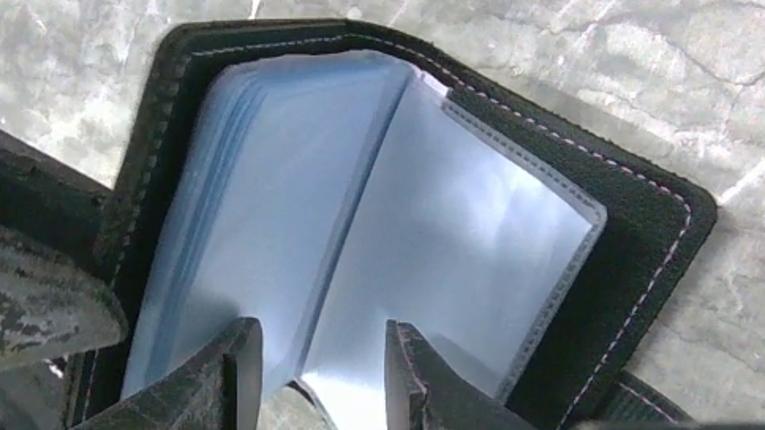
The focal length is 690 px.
Q: What's the along-axis gap between the gripper tips and the holder at (645, 215)?
A: about 0.8 centimeters
Q: Do you need to move left to be aligned with the holder at (645, 215)? True or false?
A: false
